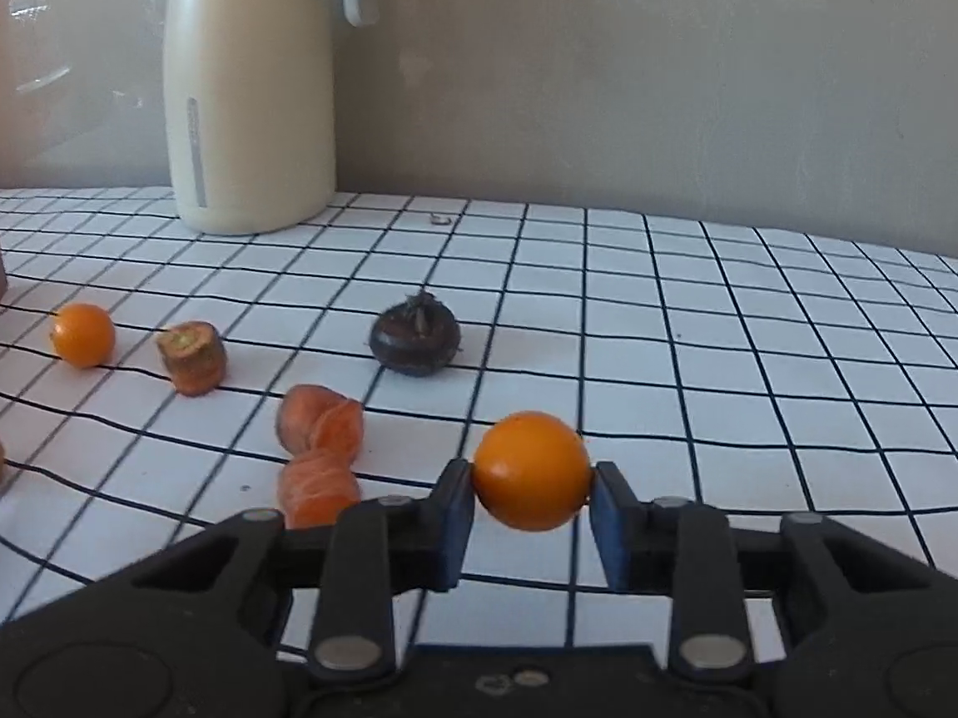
The answer for where the fruit @ (531, 463) is vertically in the image relative to the cream thermos jug is down.
The side of the image the fruit @ (531, 463) must move toward to reach the cream thermos jug is the left.
Pushing the fruit @ (531, 463) to the cream thermos jug moves it, in depth from the camera, farther
